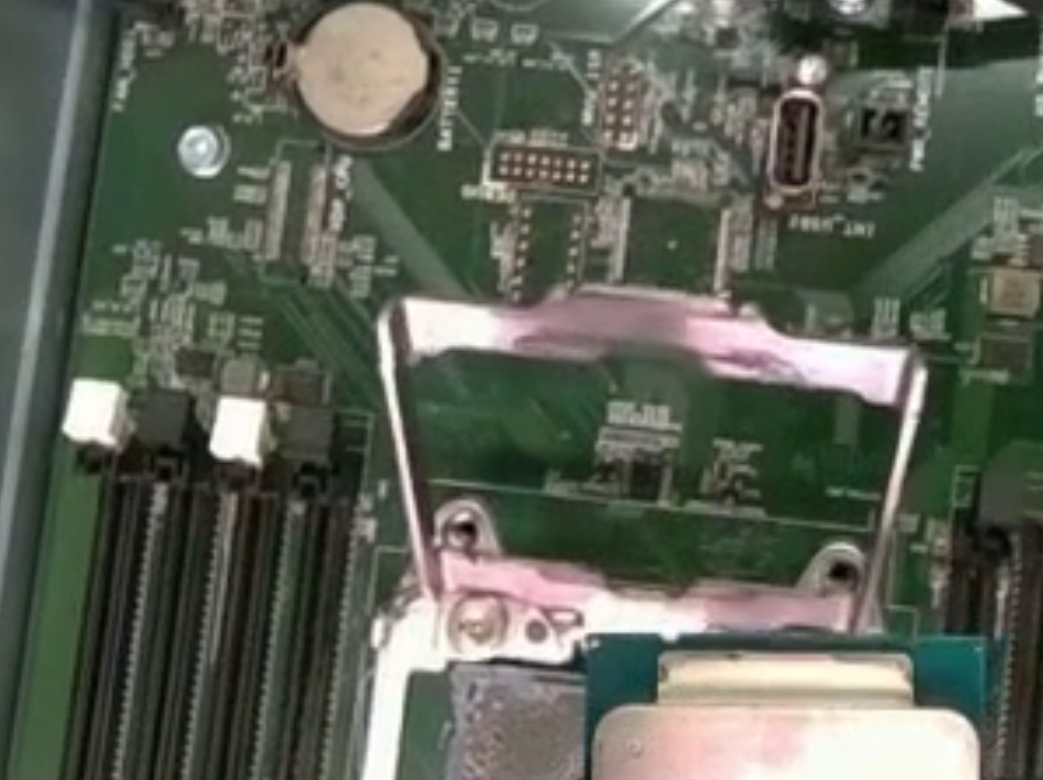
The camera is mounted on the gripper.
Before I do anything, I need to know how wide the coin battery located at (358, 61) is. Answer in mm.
Around 23 mm across.
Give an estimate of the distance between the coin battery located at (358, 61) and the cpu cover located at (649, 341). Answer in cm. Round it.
Roughly 6 cm in a straight line.
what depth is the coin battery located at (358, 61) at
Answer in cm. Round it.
It's about 21 cm away.
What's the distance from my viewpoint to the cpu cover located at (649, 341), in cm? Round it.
Roughly 21 cm.
